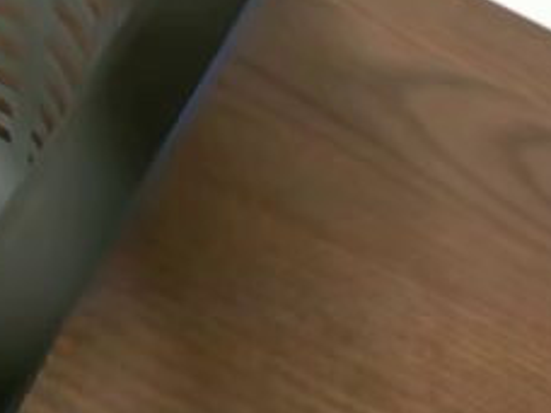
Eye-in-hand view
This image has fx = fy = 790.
> So how far away from us is pixel (375, 394) in this picture? Give it in centimeters.
41.4 centimetres
> Please tell me whether pixel (523, 20) or pixel (547, 327) is farther from the camera.
pixel (523, 20)
> How far away from the viewer does pixel (366, 126) sit? Give it in centimeters.
46.5 centimetres
> How far is pixel (233, 59) located from pixel (547, 327)? Give it in centimeters.
23.7 centimetres
> Pixel (233, 59) is how far from the camera? Give it in centimeters.
45.7 centimetres
> Of pixel (508, 264) and pixel (151, 363), which sits deeper in the scene?
pixel (508, 264)
> Quick check: how far is pixel (523, 20) from pixel (366, 126)? Give it in centimeters.
15.1 centimetres
> Based on this photo, what's the distance between pixel (508, 264) and pixel (375, 394)? Give it in centimeters.
11.4 centimetres
